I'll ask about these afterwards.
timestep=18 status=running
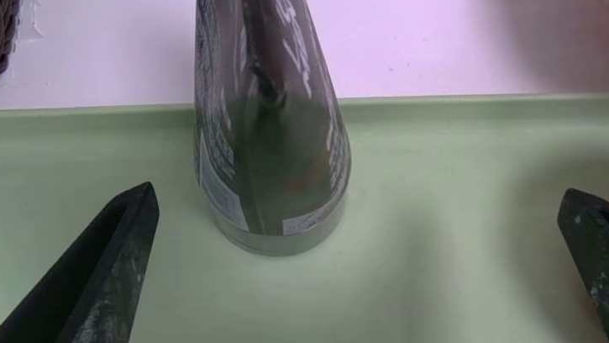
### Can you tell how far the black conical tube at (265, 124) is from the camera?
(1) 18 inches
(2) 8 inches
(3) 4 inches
(3) 4 inches

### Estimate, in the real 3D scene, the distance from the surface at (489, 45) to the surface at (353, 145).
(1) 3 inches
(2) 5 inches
(1) 3 inches

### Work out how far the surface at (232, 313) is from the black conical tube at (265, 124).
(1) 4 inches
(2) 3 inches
(1) 4 inches

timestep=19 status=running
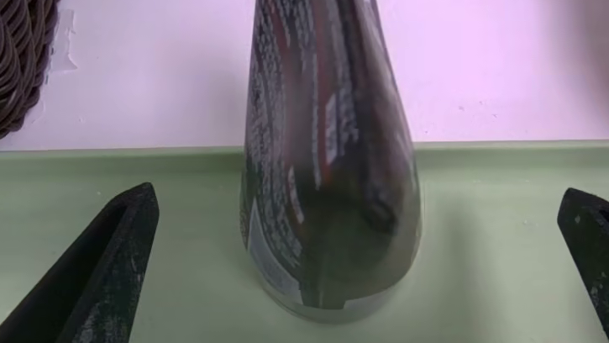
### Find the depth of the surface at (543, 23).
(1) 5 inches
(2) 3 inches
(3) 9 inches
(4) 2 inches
(3) 9 inches

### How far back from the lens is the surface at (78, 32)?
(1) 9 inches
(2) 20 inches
(1) 9 inches

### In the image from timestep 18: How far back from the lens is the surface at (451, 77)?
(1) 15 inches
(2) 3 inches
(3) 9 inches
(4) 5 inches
(3) 9 inches

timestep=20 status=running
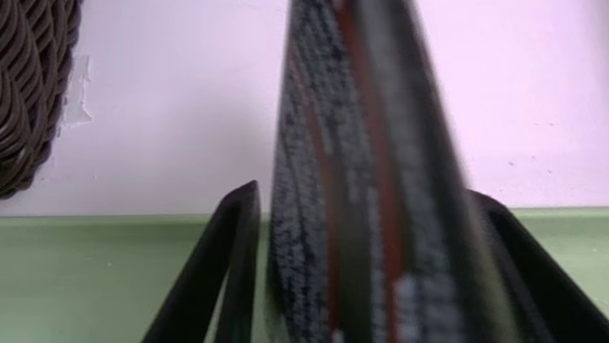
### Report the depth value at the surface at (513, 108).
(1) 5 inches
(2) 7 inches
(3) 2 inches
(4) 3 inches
(2) 7 inches

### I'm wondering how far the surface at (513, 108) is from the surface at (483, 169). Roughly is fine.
1 inch

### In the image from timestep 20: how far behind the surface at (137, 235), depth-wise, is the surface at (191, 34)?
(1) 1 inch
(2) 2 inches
(2) 2 inches

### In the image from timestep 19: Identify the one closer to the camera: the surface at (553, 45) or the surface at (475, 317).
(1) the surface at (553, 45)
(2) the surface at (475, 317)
(2) the surface at (475, 317)

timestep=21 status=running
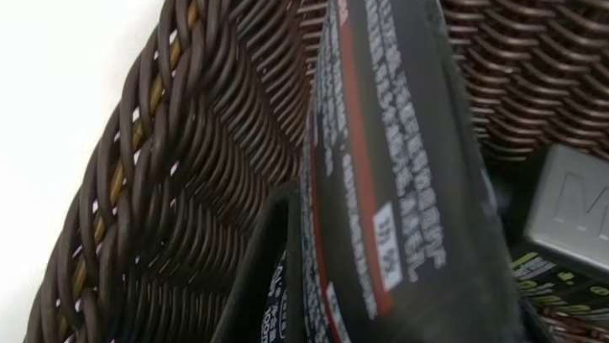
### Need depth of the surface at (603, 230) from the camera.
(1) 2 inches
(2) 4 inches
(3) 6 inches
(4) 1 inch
(3) 6 inches

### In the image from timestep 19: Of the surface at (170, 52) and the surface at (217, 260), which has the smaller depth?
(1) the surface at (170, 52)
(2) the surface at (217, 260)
(2) the surface at (217, 260)

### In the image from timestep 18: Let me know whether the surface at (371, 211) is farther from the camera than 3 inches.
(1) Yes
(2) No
(1) Yes

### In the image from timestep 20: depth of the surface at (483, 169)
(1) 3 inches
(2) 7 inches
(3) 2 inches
(2) 7 inches

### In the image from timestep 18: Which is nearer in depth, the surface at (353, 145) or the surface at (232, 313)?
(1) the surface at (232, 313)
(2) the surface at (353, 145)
(1) the surface at (232, 313)

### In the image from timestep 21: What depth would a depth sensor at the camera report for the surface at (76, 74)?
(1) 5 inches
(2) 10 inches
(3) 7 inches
(2) 10 inches

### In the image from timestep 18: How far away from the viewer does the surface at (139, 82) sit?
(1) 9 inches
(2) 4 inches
(1) 9 inches

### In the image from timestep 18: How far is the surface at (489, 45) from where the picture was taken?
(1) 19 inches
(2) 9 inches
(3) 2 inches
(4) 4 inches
(2) 9 inches

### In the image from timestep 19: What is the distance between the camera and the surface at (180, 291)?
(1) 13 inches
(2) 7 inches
(2) 7 inches

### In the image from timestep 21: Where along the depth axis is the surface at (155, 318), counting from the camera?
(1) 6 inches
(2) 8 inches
(1) 6 inches

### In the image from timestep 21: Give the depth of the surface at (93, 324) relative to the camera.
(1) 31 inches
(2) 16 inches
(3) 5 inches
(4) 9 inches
(3) 5 inches

